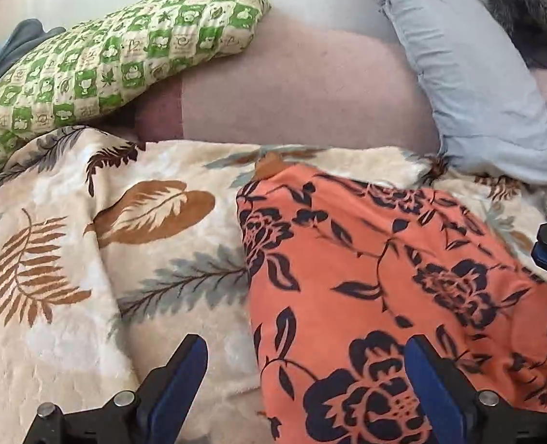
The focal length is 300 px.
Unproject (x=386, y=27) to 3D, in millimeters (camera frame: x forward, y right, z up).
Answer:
(617, 275, 524)

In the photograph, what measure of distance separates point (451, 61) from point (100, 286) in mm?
551

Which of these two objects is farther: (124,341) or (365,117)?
(365,117)

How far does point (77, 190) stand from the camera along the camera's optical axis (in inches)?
12.70

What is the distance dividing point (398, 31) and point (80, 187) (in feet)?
1.93

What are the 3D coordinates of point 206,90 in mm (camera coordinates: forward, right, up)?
(432, -110, 212)

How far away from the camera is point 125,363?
6.44 inches

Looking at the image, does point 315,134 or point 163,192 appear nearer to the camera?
point 163,192

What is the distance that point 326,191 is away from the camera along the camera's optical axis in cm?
24.8

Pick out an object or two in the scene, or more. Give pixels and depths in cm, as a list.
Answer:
- pale blue pillow (465, 77): 35.5 cm
- green checked pillow (112, 68): 33.7 cm
- leaf-print blanket (63, 265): 23.7 cm

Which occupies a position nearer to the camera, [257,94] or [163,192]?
[163,192]

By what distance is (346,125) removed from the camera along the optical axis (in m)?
0.47

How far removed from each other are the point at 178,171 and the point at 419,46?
1.468 feet

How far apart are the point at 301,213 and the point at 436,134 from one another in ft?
1.28

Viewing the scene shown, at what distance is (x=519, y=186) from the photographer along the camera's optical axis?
0.41 meters

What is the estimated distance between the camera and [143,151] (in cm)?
38.9

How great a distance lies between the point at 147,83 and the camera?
381 millimetres

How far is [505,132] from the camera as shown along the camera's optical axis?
1.151 feet
